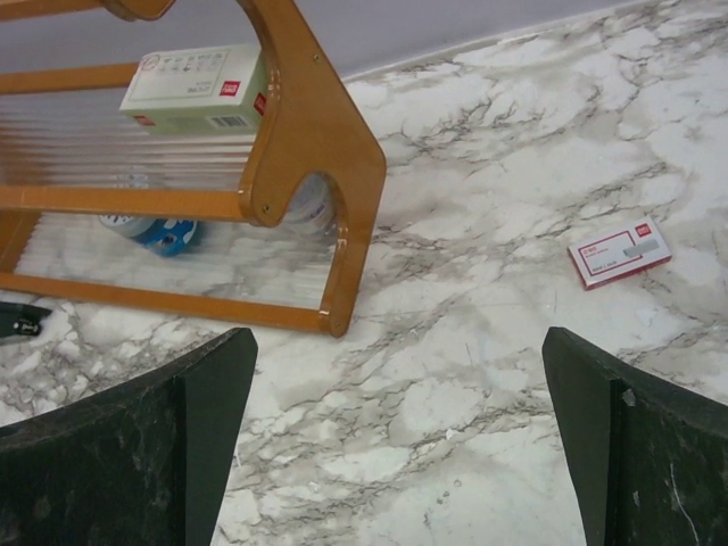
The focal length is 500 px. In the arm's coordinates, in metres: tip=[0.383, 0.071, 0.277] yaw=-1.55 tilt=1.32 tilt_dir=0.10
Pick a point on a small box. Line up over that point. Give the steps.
Small box: pixel (627, 249)
Going straight down, the gripper lands at: (512, 439)
Gap right in the picture ~ 0.105 m
Gap up in the picture ~ 0.140 m
Picture right, in the arm's axes = (cos(yaw), sin(yaw)) = (cos(-1.55), sin(-1.55)) = (0.021, -1.000)
Picture up, in the arm's axes = (-sin(yaw), cos(yaw)) = (1.000, 0.021)
Move = gap right * picture right + gap up * picture up = 0.105 * (0.021, -1.000) + 0.140 * (1.000, 0.021) = (0.142, -0.102) m
Target = tip + move = (0.383, 0.071) + (0.142, -0.102) = (0.525, -0.031) m
Length of the move = sqrt(0.142**2 + (-0.102)**2) = 0.175 m
Lined up before moving (within 0.02 m)? 0.175 >= 0.02, so no
